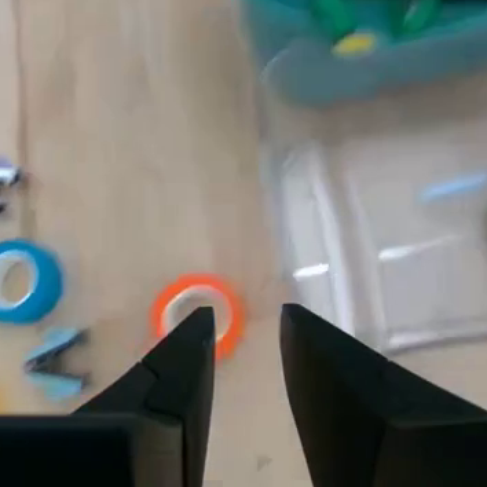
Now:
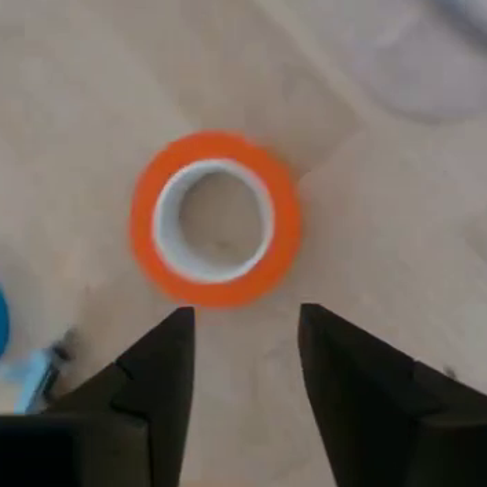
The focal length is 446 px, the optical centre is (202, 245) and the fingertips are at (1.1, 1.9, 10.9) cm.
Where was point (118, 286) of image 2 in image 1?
[129, 320]
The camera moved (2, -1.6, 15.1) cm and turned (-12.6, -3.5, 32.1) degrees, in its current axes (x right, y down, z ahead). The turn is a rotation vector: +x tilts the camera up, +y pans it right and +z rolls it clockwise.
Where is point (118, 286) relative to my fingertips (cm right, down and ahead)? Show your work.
Match in image 1: (129, 320)
Lens distortion: small
Corrected for the turn = (129, 320) rotated by (12.6, 3.5, -32.1) degrees = (180, 245)
Shift in x = 180 - 118 = 62 px
Pixels from centre = 180 - 202 = -22 px
Depth = (focal length * move right - pixels from centre * move ahead) / shift = (446 * 2 - (-22) * 15.1) / 62 = (892 - (-332.2)) / 62 = 1224.2 / 62 = 19.7 cm
Right of the camera = (x - centre x) * depth / focal length = (118 - 202) * 19.7 / 446 = -3.7 cm
Down from the camera = (y - centre y) * depth / focal length = (286 - 245) * 19.7 / 446 = 1.8 cm
From the fingertips = (right, down, depth) - fingertips = (-3.7, 1.8, 19.7) - (1.1, 1.9, 10.9) = (-4.8, -0.1, 8.8) cm
Would the fingertips close on that exact spot? no
